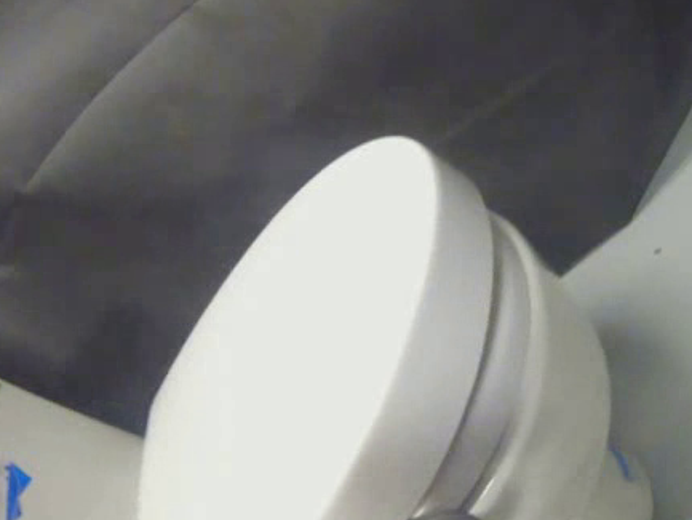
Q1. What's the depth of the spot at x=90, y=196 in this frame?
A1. 0.656 m

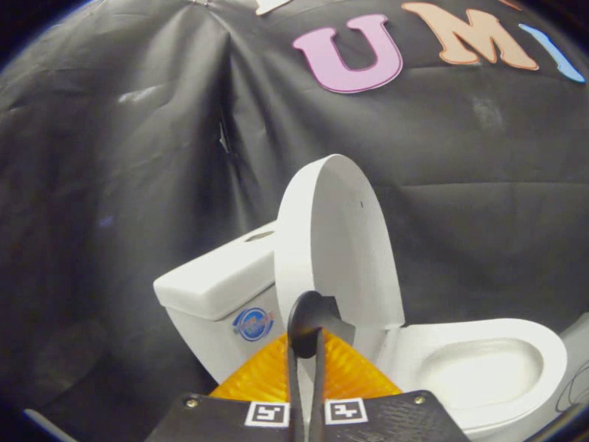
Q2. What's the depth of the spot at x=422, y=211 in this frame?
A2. 0.617 m

